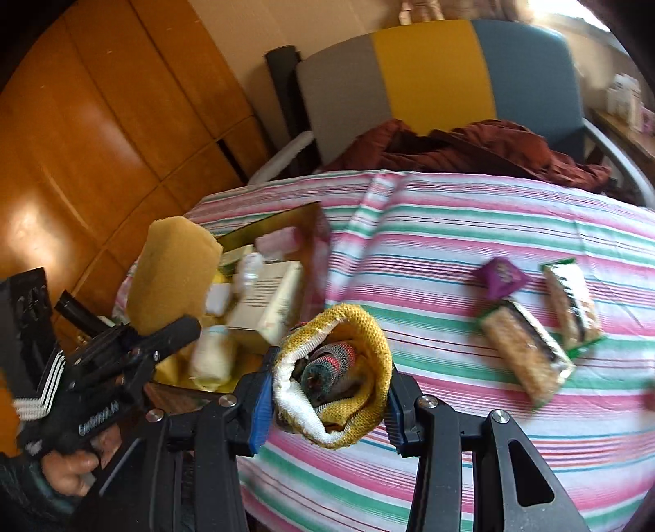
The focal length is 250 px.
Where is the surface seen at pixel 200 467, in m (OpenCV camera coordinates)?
(-0.033, 0.048, 0.047)

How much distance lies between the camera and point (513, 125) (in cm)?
36.0

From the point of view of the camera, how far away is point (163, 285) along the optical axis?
5.29 inches

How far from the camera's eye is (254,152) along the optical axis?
4.220 feet

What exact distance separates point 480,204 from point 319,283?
0.870 ft

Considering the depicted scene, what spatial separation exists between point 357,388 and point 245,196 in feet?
2.25

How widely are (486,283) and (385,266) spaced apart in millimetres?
123

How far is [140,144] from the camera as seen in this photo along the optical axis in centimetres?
73.4

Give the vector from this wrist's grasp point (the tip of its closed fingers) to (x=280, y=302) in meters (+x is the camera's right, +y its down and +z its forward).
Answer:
(-0.048, -0.020, 0.127)

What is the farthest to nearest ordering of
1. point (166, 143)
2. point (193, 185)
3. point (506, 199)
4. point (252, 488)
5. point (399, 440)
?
point (193, 185), point (166, 143), point (506, 199), point (252, 488), point (399, 440)

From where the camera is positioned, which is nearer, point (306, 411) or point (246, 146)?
point (306, 411)

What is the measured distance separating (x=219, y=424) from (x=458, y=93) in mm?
982

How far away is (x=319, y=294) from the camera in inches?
10.83

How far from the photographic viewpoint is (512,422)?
59 millimetres

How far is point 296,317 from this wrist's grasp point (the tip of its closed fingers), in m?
0.15

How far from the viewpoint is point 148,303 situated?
0.429 ft

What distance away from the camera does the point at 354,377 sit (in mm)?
99

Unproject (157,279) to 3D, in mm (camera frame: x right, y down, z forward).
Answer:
(-105, -5, 131)

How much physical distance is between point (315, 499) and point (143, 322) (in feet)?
0.64

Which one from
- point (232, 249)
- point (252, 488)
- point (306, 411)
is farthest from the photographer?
point (232, 249)

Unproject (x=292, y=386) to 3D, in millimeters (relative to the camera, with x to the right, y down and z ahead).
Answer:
(-14, 40, 97)

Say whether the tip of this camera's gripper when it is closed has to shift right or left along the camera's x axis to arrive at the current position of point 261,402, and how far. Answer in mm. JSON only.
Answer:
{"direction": "left", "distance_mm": 24}

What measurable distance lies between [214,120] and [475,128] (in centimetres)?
123.5

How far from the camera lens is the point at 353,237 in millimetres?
360

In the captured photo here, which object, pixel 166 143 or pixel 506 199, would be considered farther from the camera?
pixel 166 143

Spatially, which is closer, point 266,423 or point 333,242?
point 266,423

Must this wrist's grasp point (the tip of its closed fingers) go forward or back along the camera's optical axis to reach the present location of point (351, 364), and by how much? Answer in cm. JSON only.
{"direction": "back", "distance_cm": 3.0}
